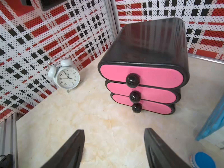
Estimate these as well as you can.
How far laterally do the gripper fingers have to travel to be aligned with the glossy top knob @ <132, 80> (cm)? About 4.0 cm right, I think.
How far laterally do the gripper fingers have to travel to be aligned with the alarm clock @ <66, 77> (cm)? About 21.6 cm left, I think.
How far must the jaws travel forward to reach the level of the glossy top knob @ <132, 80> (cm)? Close to 11.5 cm.
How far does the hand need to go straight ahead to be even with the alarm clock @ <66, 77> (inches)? Something like 13.0 in.
